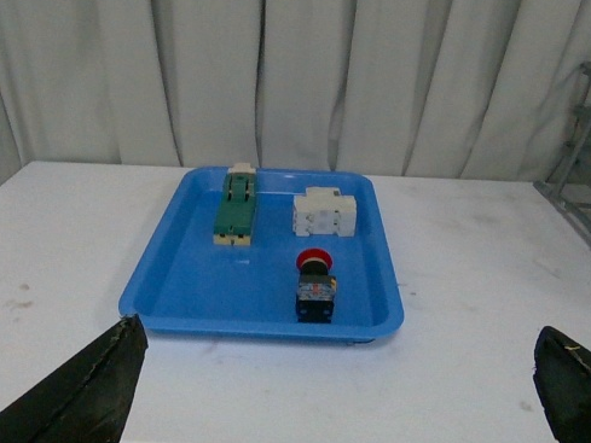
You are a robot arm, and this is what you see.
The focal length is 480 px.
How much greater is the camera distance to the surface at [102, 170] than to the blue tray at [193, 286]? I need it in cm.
23.3 centimetres
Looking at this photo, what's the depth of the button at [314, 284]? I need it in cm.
47.5 centimetres
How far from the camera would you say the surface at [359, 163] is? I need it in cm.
73.2 centimetres
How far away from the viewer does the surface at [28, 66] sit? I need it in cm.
65.9 centimetres
